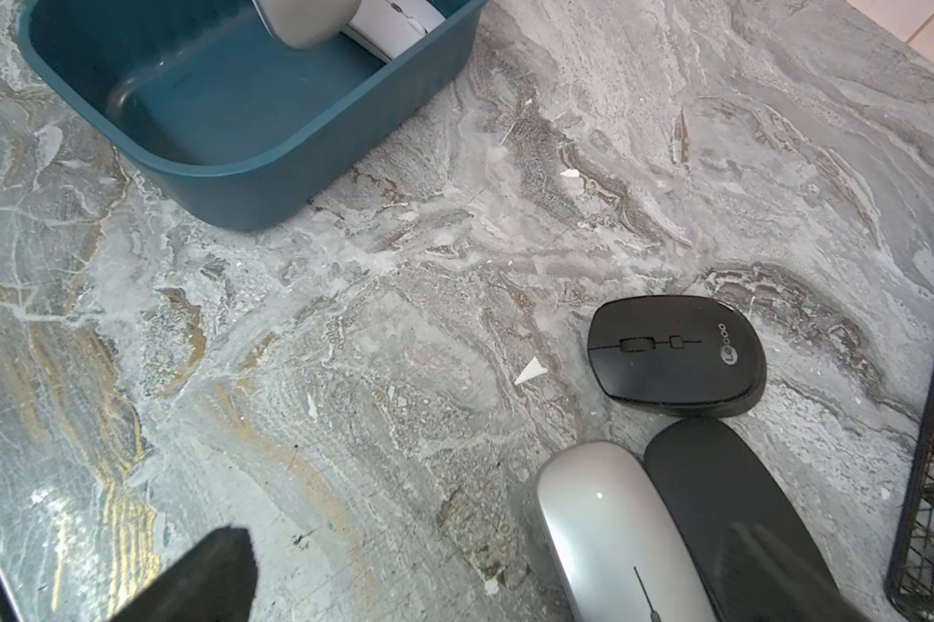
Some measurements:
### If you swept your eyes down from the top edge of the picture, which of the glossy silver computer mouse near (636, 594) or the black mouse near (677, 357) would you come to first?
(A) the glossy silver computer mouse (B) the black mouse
(B)

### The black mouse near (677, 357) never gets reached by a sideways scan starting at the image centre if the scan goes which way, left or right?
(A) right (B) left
(B)

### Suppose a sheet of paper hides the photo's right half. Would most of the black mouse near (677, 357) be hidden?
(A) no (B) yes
(B)

